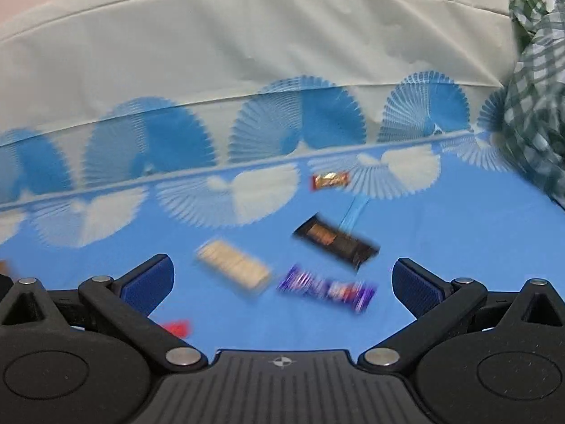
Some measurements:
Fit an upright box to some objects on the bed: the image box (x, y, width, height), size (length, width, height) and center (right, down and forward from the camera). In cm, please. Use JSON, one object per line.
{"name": "purple candy bar", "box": [278, 265, 98, 48], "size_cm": [11.6, 3.1, 2.1], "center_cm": [5.4, 9.8, 40.9]}

